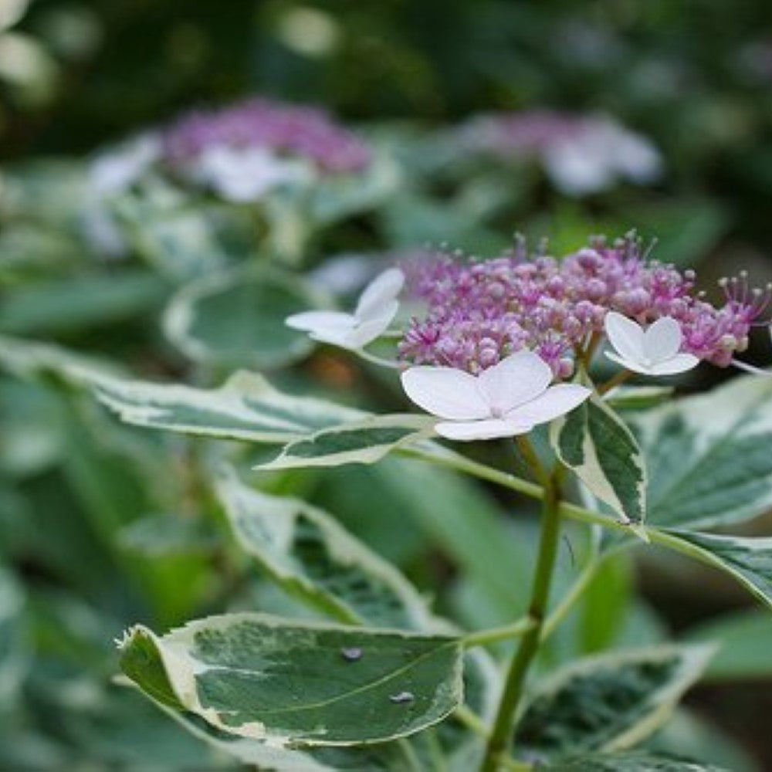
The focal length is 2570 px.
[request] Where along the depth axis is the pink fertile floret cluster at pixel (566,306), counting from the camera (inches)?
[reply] 20.1
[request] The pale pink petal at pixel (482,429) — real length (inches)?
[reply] 0.7
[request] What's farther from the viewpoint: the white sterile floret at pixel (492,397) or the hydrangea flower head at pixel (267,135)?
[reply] hydrangea flower head
